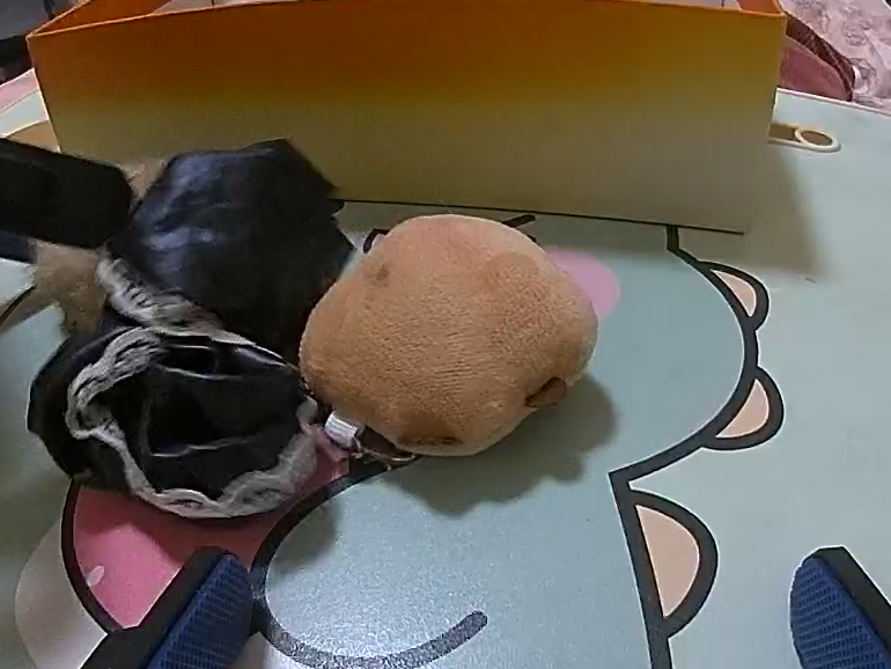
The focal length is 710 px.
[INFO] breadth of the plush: 5 centimetres
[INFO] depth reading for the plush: 13 centimetres
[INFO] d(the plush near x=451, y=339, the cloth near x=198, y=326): 5 centimetres
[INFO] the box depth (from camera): 18 centimetres
